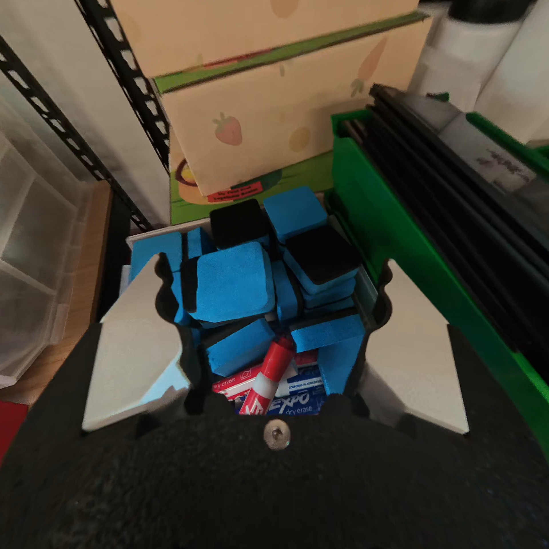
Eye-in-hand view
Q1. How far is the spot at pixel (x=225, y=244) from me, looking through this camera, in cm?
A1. 20.4

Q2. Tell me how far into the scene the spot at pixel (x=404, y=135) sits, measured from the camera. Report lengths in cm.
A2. 15.2

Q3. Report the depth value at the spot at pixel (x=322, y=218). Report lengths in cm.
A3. 20.7

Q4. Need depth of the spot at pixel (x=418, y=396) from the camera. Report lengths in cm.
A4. 6.1

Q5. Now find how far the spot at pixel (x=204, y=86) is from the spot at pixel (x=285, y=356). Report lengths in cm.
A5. 22.1

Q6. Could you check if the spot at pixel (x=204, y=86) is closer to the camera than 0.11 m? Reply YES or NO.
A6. NO

